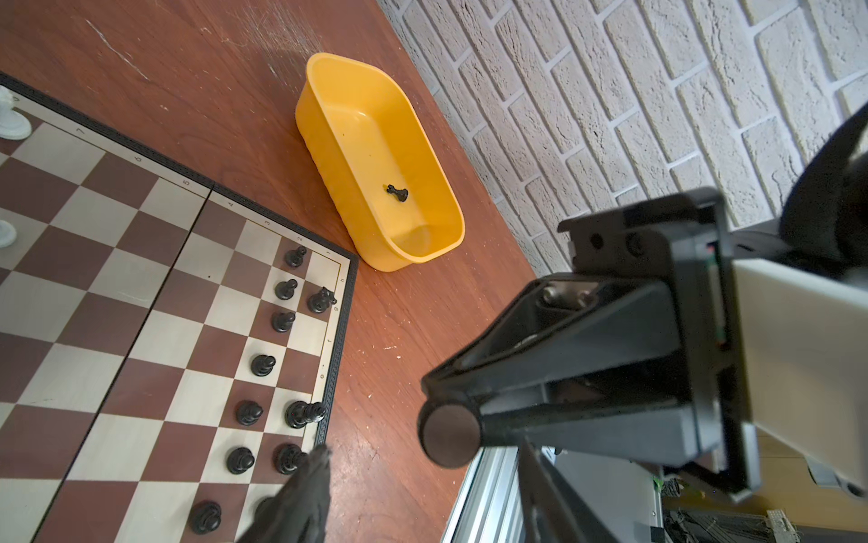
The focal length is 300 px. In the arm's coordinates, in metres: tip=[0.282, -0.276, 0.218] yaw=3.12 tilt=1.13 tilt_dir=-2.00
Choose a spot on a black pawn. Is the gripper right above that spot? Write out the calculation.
Black pawn: at (239, 462)
Going straight down, the gripper lands at: (424, 459)
Offset right in the picture: about -0.012 m
Offset up in the picture: about 0.002 m
Picture right, in the arm's axes = (cos(yaw), sin(yaw)) = (cos(3.12), sin(3.12)) = (-1.000, 0.022)
Picture up, in the arm's axes = (-sin(yaw), cos(yaw)) = (-0.022, -1.000)
Move = offset right * picture right + offset up * picture up = -0.012 * (-1.000, 0.022) + 0.002 * (-0.022, -1.000) = (0.012, -0.002) m
Target = tip + move = (0.282, -0.276) + (0.012, -0.002) = (0.294, -0.278) m
Length of the move = sqrt(0.012^2 + (-0.002)^2) = 0.012 m
Lined up (within 0.02 m)? 0.012 < 0.02, so yes
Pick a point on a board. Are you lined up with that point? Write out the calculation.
Board: at (143, 264)
Going straight down, the gripper lands at: (424, 459)
Offset right in the picture: about -0.104 m
Offset up in the picture: about 0.116 m
Picture right, in the arm's axes = (cos(yaw), sin(yaw)) = (cos(3.12), sin(3.12)) = (-1.000, 0.022)
Picture up, in the arm's axes = (-sin(yaw), cos(yaw)) = (-0.022, -1.000)
Move = offset right * picture right + offset up * picture up = -0.104 * (-1.000, 0.022) + 0.116 * (-0.022, -1.000) = (0.101, -0.118) m
Target = tip + move = (0.282, -0.276) + (0.101, -0.118) = (0.383, -0.394) m
Length of the move = sqrt(0.101^2 + (-0.118)^2) = 0.155 m
Lined up (within 0.02 m)? 0.155 >= 0.02, so no
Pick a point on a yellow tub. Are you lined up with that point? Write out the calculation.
Yellow tub: at (360, 129)
Going straight down, the gripper lands at: (424, 459)
Offset right in the picture: about 0.042 m (as if seen from straight overhead; perspective puts the point's pixel left of the landing spot)
Offset up in the picture: about 0.399 m
Picture right, in the arm's axes = (cos(yaw), sin(yaw)) = (cos(3.12), sin(3.12)) = (-1.000, 0.022)
Picture up, in the arm's axes = (-sin(yaw), cos(yaw)) = (-0.022, -1.000)
Move = offset right * picture right + offset up * picture up = 0.042 * (-1.000, 0.022) + 0.399 * (-0.022, -1.000) = (-0.051, -0.398) m
Target = tip + move = (0.282, -0.276) + (-0.051, -0.398) = (0.231, -0.674) m
Length of the move = sqrt((-0.051)^2 + (-0.398)^2) = 0.401 m
Lined up (within 0.02 m)? 0.401 >= 0.02, so no
